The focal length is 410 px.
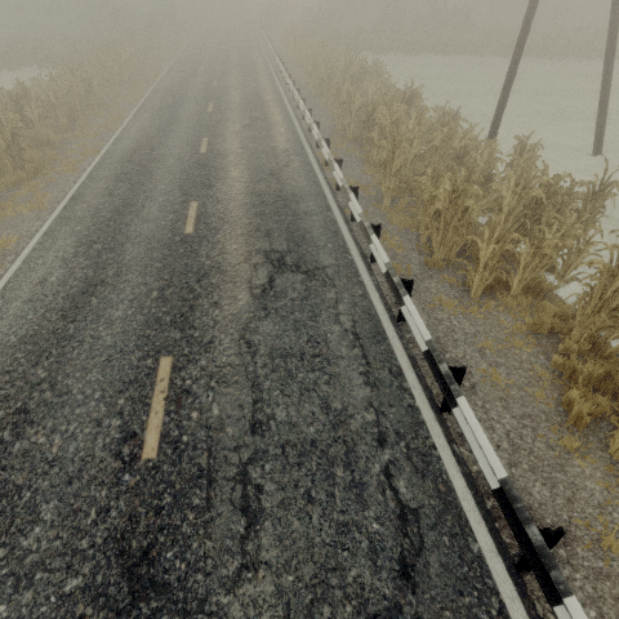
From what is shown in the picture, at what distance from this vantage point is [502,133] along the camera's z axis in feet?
64.3

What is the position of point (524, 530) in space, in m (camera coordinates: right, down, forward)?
(1.89, 1.97, 3.74)

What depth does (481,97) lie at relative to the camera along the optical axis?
84.0 feet

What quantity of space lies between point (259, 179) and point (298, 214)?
253cm

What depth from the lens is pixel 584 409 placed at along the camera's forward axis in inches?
222

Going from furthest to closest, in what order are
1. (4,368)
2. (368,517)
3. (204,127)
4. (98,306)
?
(204,127) → (98,306) → (4,368) → (368,517)

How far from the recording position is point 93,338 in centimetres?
649

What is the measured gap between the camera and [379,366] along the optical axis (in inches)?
249

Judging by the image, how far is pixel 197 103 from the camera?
19.8 metres

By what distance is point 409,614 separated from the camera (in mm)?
3759

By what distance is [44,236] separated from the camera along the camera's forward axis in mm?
9404

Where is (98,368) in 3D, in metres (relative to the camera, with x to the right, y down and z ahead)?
(-3.19, 0.89, 5.97)

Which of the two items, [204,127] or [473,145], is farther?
[204,127]

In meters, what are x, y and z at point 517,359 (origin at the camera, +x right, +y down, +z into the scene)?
(3.29, 0.81, 6.82)

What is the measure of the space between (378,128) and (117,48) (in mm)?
21361

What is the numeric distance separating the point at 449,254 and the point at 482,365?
315 centimetres

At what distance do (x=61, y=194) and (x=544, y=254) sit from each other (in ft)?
41.0

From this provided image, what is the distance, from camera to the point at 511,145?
1805cm

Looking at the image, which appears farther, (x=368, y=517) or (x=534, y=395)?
(x=534, y=395)

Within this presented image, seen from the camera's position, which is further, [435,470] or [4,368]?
[4,368]

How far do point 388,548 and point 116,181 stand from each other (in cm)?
1199

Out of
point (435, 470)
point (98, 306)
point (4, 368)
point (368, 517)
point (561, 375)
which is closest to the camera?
point (368, 517)

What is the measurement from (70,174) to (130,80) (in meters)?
17.2
